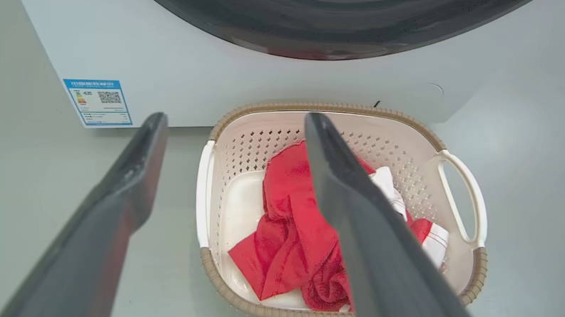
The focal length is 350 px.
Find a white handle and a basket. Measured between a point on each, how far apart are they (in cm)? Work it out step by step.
White handle: at (202, 186), depth: about 37.6 cm
Basket: at (390, 140), depth: about 46.5 cm
Gap across the image: about 24.6 cm
Depth gap = 46.5 - 37.6 = 8.9 cm
Straight-line distance = sqrt(gap across the image^2 + depth gap^2) = sqrt(24.6^2 + 8.9^2) = 26.2 cm
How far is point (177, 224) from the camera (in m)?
0.488
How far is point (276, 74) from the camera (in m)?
0.450
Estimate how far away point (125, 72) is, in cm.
43.0
